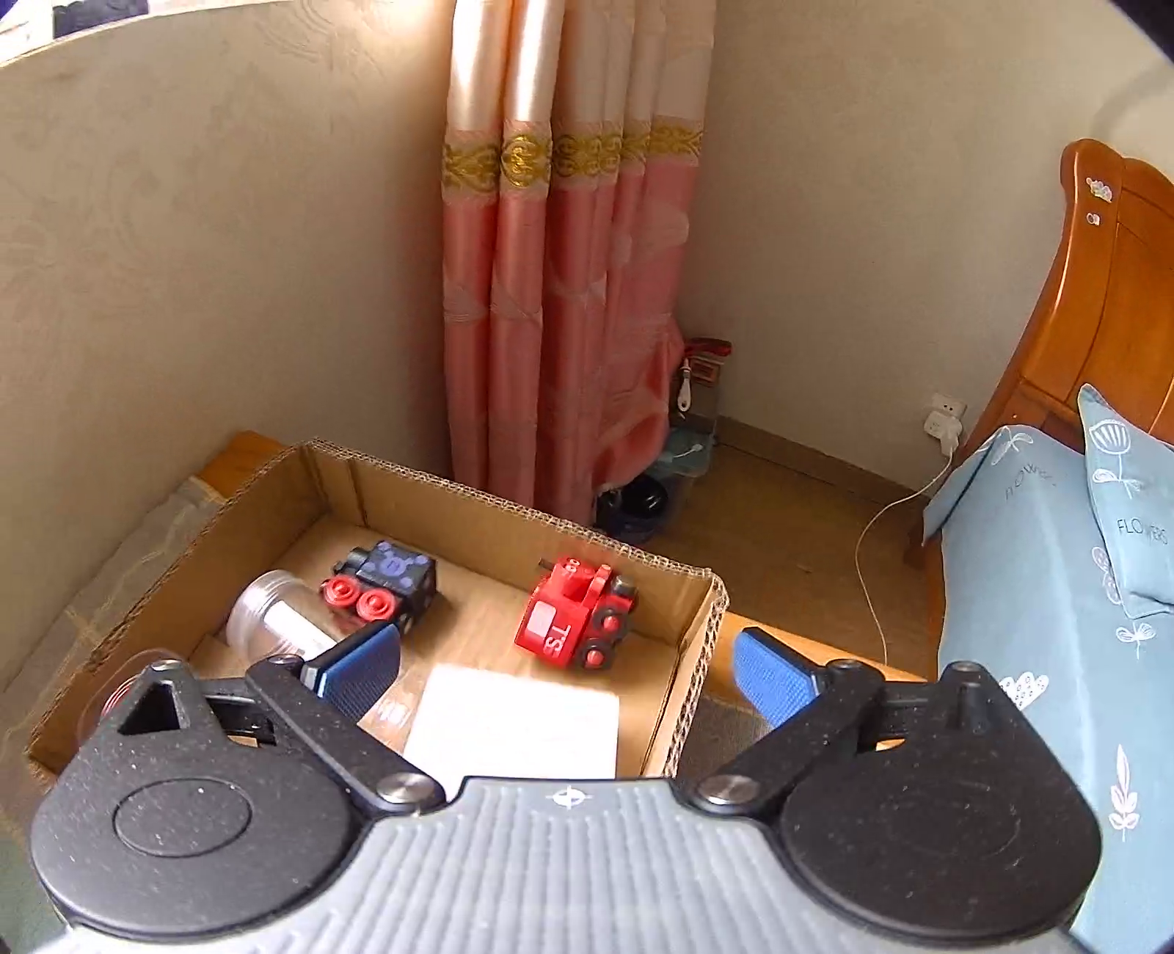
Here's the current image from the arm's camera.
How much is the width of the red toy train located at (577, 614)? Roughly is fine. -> 5 centimetres
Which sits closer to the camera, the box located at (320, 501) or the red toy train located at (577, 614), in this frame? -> the red toy train
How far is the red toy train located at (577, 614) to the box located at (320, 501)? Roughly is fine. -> 19 centimetres
